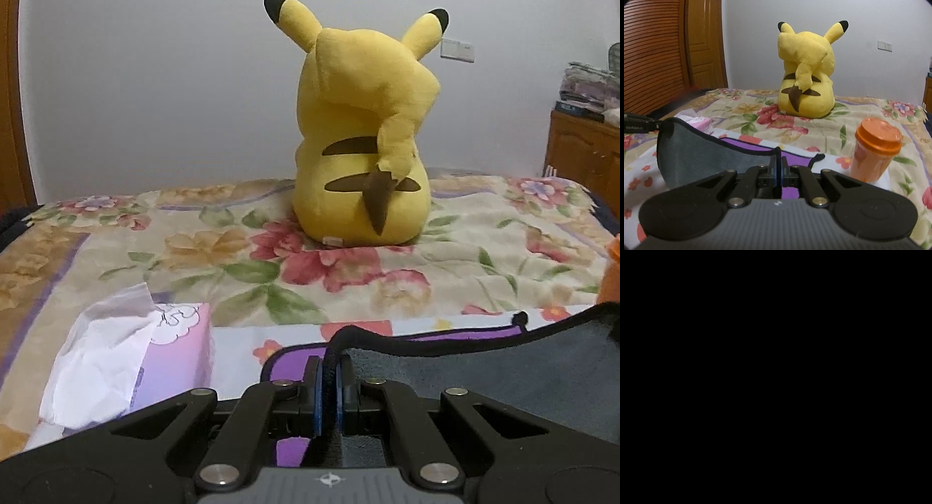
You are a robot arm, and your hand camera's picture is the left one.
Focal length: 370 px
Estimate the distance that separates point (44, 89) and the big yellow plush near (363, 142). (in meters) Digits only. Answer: 1.573
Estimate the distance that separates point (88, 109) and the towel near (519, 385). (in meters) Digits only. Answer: 1.741
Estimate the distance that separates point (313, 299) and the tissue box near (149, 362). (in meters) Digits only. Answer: 0.260
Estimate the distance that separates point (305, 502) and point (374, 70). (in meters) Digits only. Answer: 0.529
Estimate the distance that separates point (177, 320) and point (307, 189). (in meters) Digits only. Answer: 0.357
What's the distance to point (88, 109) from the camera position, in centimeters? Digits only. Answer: 133.5
